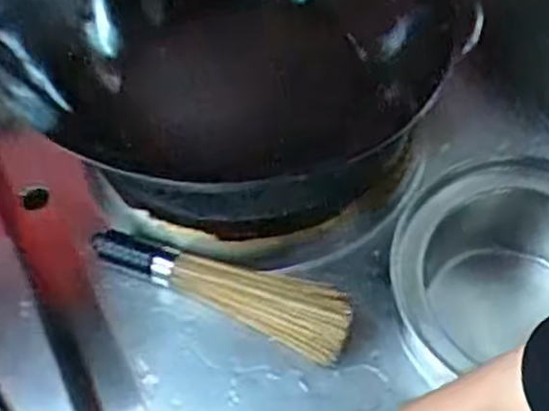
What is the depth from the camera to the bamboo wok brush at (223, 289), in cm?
82.1
